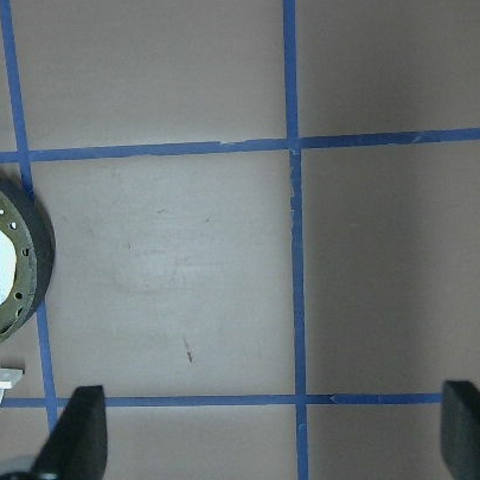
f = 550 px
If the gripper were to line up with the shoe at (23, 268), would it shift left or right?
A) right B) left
B
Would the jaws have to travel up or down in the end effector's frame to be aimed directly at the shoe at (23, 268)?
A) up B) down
B
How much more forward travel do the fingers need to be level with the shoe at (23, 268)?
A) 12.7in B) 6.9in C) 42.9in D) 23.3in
A
